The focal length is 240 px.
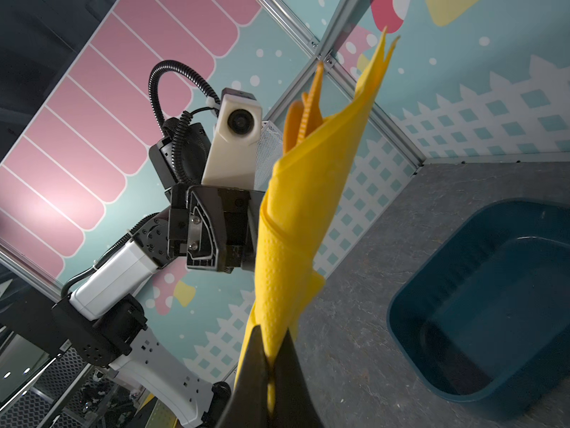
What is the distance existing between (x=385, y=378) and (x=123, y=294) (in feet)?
1.374

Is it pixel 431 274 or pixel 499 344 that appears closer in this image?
pixel 499 344

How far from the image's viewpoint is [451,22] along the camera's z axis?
1.268ft

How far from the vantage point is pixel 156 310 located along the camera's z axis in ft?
2.506

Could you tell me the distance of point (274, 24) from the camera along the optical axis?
2.192 feet

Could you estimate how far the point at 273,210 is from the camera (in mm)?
74

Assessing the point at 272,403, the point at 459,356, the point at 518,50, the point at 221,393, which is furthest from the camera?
the point at 221,393

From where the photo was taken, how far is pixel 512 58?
0.368m

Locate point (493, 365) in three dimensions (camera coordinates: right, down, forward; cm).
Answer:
(24.3, 16.5, 30.1)

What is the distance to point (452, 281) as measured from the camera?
1.268 ft

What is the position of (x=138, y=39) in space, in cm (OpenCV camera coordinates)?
(-41.9, -46.5, 63.9)

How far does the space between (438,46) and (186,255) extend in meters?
0.529

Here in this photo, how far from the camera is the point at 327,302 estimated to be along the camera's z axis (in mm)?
645

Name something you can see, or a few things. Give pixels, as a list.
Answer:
- utensils (300, 118)

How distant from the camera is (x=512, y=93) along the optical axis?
41.0 cm

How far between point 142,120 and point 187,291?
51.1 centimetres

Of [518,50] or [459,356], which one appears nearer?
[459,356]

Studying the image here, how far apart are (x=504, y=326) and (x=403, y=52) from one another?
0.479 metres
